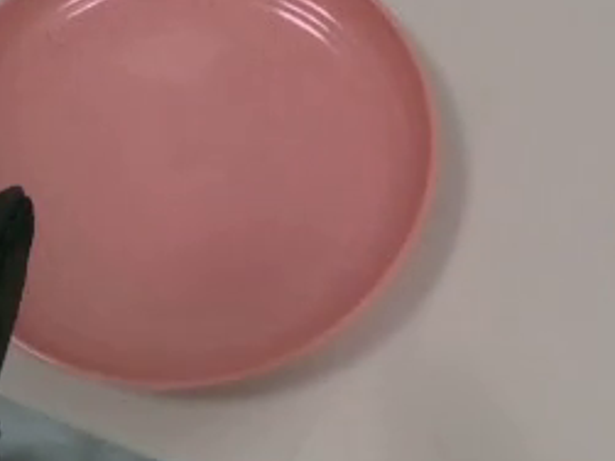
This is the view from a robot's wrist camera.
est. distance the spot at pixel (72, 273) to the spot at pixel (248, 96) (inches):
3.5
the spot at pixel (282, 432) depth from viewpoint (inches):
9.7
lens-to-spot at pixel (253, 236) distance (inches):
10.8
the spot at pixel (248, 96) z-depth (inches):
11.5
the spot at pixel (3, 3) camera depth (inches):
11.1
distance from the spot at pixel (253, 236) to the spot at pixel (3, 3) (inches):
4.8
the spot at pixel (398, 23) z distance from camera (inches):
11.0
